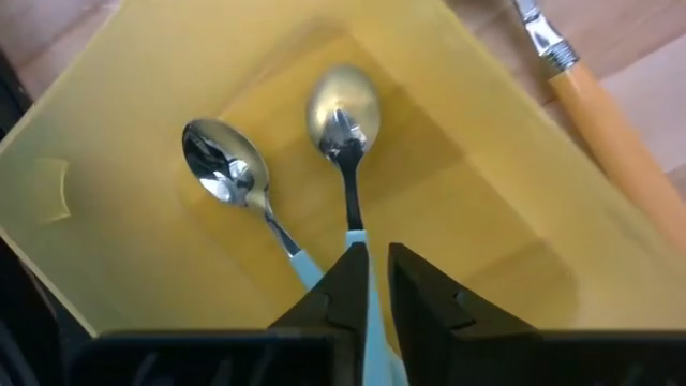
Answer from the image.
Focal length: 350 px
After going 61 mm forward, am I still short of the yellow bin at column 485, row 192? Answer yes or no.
No.
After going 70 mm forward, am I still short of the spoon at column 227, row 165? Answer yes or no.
No.
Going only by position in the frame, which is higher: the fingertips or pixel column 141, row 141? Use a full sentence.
Pixel column 141, row 141 is higher in the frame.
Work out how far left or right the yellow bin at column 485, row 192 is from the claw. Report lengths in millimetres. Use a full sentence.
The lateral shift required before the jaws line up with the yellow bin at column 485, row 192 is 47 mm right.
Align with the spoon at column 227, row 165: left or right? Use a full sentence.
To grasp the spoon at column 227, row 165, the jaws have to slide left.
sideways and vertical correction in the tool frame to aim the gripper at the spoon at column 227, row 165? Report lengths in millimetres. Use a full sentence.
It's 56 mm left and 20 mm up in the gripper's frame.
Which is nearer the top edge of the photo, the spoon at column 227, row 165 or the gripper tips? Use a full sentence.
The spoon at column 227, row 165 is nearer the top of the photo than the gripper tips.
